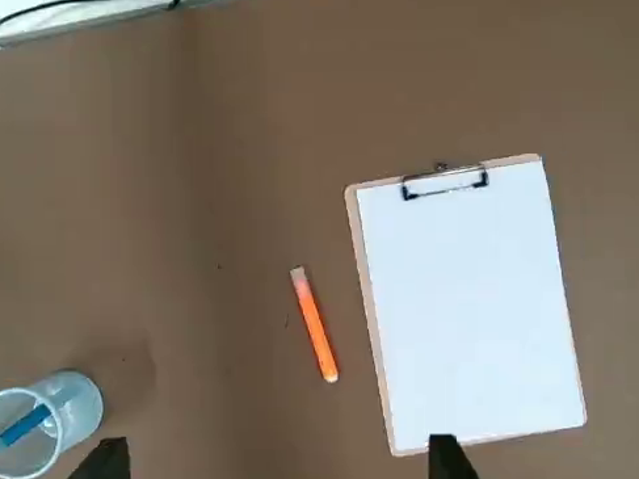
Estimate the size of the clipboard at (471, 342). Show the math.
Actual size: about 30.6 cm
Edges: (443, 172), (488, 441)
Size in pixels = sqrt((488 - 443)^2 + (441 - 172)^2) = 273 px
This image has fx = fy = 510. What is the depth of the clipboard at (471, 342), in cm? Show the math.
Distance = focal length * actual size / size in pixels = 510 * 30.6 / 273 = 57.2 cm
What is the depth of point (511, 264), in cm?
57.0
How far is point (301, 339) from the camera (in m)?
0.576
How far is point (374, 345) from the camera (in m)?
0.573
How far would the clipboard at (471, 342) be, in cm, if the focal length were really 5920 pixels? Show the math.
Distance = focal length * actual size / size in pixels = 5920 * 30.6 / 273 = 663.6 cm
